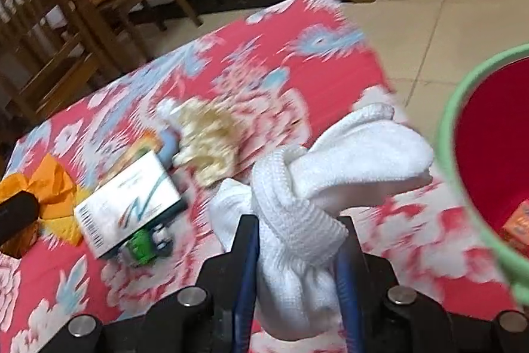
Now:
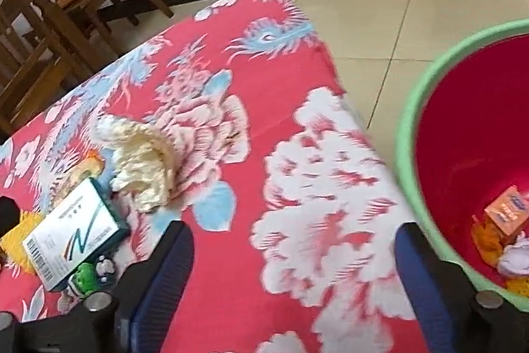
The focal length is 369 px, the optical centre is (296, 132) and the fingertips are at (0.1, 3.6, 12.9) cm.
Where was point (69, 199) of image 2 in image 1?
[127, 171]
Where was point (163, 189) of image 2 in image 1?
[229, 164]
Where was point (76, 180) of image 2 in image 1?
[132, 156]
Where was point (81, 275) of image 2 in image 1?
[137, 242]
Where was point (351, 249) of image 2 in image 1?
[404, 219]
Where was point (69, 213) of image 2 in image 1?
[128, 183]
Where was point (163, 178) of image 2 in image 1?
[229, 154]
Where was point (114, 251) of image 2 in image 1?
[171, 221]
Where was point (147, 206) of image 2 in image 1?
[209, 180]
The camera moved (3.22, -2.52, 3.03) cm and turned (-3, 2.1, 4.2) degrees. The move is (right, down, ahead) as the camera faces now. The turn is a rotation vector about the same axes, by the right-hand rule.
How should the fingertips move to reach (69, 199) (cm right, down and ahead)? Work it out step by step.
Match in image 1: (127, 171)
Lens distortion: too large to triangulate
Depth by eye ≈ 24.1 cm
Right of the camera ≈ -17.5 cm
Down from the camera ≈ 5.1 cm
From the fingertips = (right, down, depth) - fingertips = (-17.5, 5.1, 24.1) - (0.1, 3.6, 12.9) = (-17.6, 1.5, 11.2) cm
If I closed now, would that point be between the fingertips? no
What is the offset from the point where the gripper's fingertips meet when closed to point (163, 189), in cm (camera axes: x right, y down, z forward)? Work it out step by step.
Match in image 1: (229, 164)
Lens distortion: too large to triangulate
Depth by eye ≈ 23.2 cm
Right of the camera ≈ -8.9 cm
Down from the camera ≈ 3.8 cm
From the fingertips = (right, down, depth) - fingertips = (-8.9, 3.8, 23.2) - (0.1, 3.6, 12.9) = (-9.0, 0.2, 10.3) cm
If I closed now, would that point be between the fingertips? no
